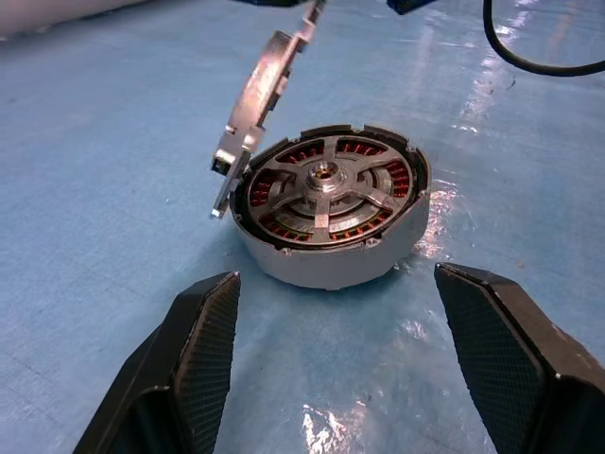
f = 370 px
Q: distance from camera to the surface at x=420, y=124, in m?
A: 0.304 meters
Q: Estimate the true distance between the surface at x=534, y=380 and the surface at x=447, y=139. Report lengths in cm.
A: 25.4 centimeters
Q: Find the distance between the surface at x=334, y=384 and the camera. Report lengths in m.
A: 0.149 meters
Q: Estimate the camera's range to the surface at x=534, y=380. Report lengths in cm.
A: 6.3 centimeters
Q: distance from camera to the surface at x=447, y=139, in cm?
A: 28.6 centimeters
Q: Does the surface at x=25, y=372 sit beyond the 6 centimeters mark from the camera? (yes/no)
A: Yes
